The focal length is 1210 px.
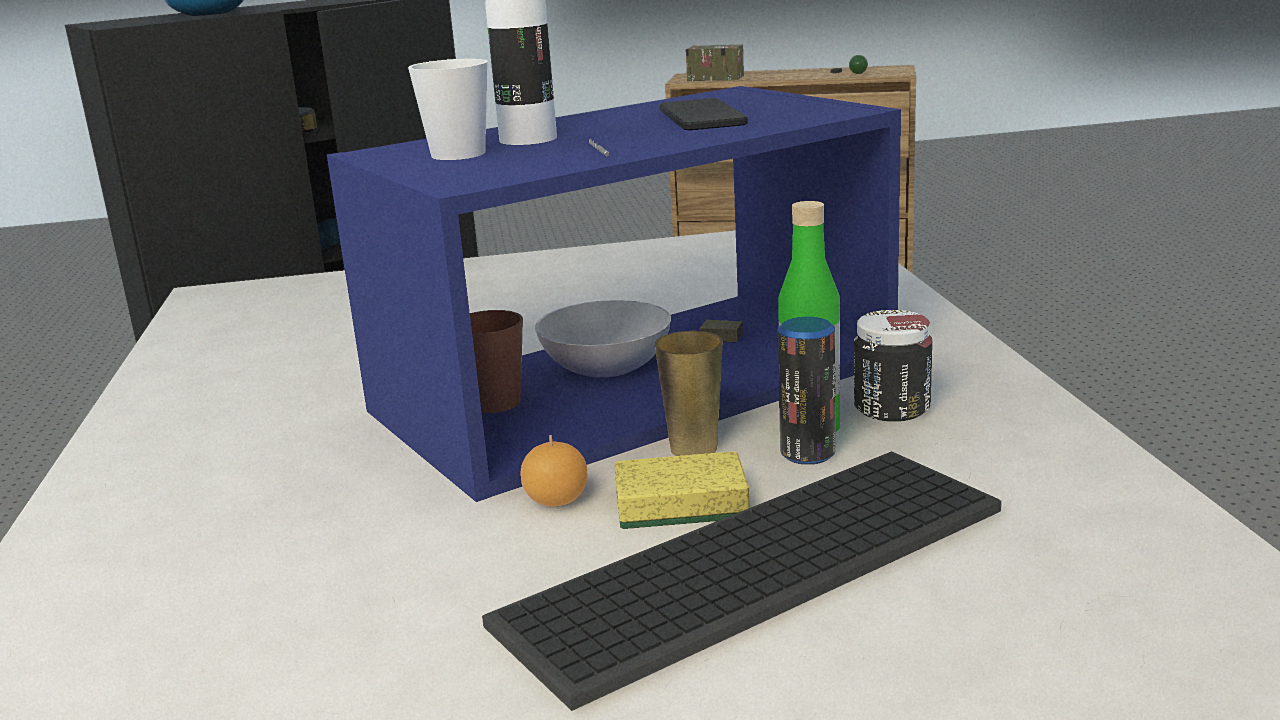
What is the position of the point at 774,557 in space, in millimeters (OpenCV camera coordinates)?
(107, 158, 963)

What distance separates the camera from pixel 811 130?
1.220 meters

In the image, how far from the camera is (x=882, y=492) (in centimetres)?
105.3

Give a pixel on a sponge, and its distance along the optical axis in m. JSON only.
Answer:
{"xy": [680, 489], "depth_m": 1.049}

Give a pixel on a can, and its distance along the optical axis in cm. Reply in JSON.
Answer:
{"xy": [806, 389], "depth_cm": 111.8}

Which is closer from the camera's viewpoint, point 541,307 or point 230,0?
point 541,307

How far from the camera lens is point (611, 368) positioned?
1.314m

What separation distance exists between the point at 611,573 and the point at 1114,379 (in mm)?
2406

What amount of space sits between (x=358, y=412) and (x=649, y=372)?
327 mm

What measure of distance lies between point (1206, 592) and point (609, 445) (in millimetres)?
543

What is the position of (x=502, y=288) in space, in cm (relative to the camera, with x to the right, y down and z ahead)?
(-19.8, -10.3, 173.9)

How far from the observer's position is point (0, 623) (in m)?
0.972

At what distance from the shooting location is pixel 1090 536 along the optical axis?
0.995 m

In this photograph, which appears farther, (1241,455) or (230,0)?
(1241,455)

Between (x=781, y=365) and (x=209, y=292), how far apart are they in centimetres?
104.2

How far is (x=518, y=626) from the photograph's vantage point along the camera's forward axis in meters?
0.892

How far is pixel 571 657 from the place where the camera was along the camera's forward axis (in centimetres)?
85.2

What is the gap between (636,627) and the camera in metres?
0.882

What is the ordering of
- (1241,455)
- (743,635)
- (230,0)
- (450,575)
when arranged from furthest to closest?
(1241,455) → (230,0) → (450,575) → (743,635)
